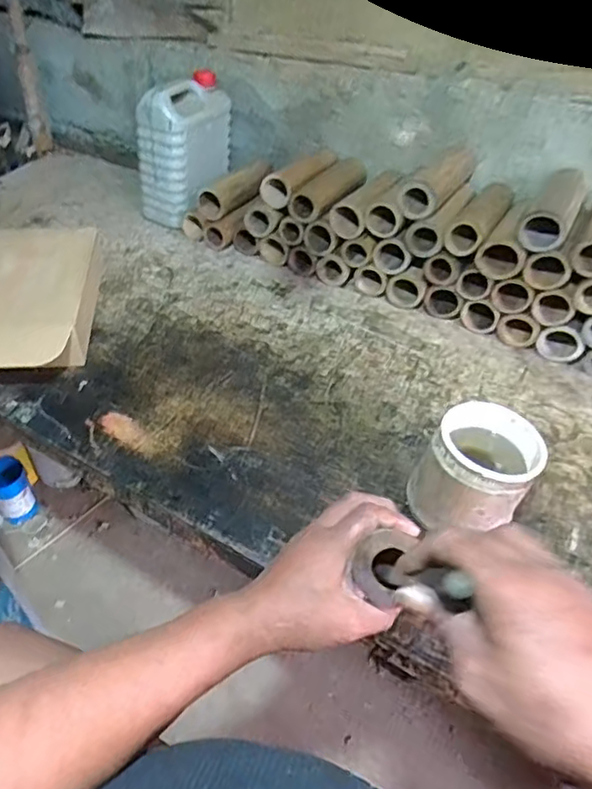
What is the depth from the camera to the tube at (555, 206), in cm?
76.3
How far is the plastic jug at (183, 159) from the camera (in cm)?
105.0
